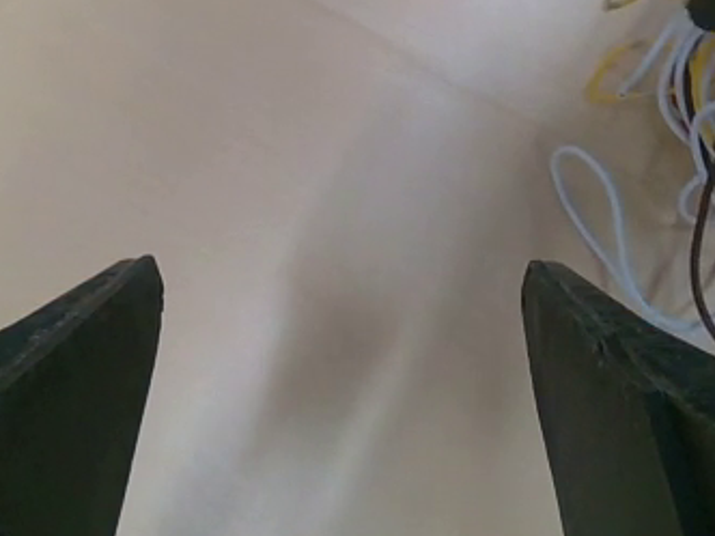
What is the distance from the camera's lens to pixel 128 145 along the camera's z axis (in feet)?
0.80

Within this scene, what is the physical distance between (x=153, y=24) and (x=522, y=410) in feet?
0.50

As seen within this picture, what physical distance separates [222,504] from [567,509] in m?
0.13

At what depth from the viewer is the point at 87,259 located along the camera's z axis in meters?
0.25

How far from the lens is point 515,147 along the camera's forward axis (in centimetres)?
23.4

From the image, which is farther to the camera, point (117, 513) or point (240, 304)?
point (240, 304)

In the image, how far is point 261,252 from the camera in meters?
0.24

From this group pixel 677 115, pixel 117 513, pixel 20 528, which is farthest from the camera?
pixel 677 115

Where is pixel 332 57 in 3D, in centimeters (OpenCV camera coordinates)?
(-0.7, -6.1, 23.9)

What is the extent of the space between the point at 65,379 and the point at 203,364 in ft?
0.43

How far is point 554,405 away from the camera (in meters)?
0.14

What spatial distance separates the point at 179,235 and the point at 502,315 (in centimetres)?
9.4

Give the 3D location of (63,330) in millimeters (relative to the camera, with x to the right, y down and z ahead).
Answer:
(-38, 8, 111)

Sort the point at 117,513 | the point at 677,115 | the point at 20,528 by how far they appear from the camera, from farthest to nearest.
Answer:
1. the point at 677,115
2. the point at 117,513
3. the point at 20,528

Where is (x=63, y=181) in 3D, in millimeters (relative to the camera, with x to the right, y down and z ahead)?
(-86, -26, 247)

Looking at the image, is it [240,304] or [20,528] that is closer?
[20,528]

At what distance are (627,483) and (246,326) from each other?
156 millimetres

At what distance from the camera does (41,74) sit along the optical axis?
0.25m

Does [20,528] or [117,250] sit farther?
[117,250]

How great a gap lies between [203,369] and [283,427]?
0.091 feet

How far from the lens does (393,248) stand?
237 millimetres

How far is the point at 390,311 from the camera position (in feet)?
0.78

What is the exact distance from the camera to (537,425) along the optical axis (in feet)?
0.76
